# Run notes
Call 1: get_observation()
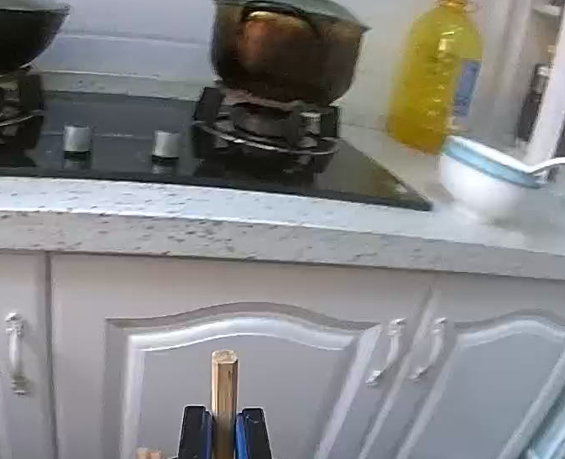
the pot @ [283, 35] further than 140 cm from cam no
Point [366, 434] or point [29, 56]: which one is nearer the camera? point [29, 56]
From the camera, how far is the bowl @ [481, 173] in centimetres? about 61.6 cm
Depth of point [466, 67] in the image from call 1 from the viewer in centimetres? about 93.4 cm
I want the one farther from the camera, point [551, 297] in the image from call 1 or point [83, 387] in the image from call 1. point [551, 297] in the image from call 1
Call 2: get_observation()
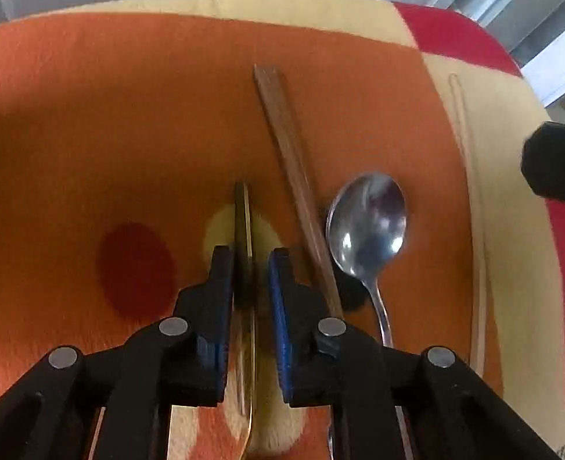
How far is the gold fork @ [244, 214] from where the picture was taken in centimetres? about 13.2 cm
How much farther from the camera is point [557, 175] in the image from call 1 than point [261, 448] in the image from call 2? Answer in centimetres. 90.6 cm
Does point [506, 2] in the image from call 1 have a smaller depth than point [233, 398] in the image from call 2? no
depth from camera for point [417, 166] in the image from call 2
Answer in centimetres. about 16.7 cm
